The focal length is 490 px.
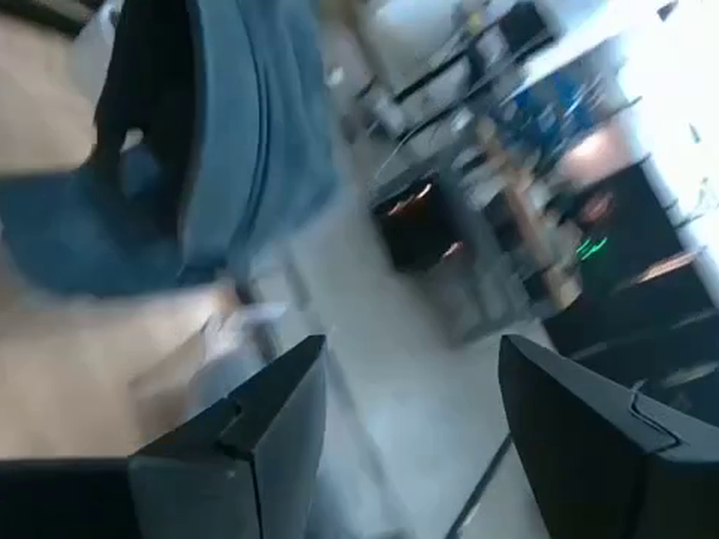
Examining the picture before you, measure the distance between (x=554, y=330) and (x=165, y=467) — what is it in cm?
447.3

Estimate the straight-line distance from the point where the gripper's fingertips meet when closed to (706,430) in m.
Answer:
0.06

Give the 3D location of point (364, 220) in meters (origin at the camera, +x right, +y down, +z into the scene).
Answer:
(0.036, -0.306, 3.066)

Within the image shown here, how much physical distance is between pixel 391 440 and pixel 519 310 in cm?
127.1

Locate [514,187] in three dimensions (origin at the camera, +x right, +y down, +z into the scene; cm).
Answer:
(94.9, -49.9, 294.0)

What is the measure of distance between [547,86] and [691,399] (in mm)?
2726

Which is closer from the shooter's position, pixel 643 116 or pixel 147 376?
pixel 147 376

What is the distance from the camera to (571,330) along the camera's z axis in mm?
4085

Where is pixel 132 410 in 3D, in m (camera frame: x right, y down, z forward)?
(-0.189, 0.118, 0.411)

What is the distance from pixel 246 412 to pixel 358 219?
2947mm

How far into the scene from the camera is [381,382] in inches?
96.10

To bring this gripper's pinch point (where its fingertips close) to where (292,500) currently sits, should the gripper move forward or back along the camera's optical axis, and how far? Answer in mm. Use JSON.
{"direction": "back", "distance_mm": 32}

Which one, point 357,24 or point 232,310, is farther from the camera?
point 357,24

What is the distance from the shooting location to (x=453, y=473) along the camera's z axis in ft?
8.60

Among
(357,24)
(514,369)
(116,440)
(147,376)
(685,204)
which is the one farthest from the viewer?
(357,24)

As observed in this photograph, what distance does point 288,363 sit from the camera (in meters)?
0.09

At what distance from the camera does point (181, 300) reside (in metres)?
0.51

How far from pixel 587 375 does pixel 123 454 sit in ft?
1.33

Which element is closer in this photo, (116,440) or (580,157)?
(116,440)

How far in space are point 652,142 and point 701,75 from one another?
1.795ft

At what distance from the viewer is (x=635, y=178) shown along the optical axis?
375.3 centimetres

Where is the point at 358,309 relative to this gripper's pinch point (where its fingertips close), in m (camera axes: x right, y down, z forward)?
(-0.016, 0.189, 2.451)

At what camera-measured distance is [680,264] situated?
143.74 inches

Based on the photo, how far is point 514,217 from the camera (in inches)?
126.42

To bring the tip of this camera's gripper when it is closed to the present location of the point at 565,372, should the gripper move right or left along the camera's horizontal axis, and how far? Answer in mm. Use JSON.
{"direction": "right", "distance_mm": 21}

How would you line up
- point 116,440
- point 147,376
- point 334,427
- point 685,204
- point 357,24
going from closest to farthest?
point 116,440 → point 147,376 → point 334,427 → point 685,204 → point 357,24

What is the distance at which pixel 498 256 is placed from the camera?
3.02 meters
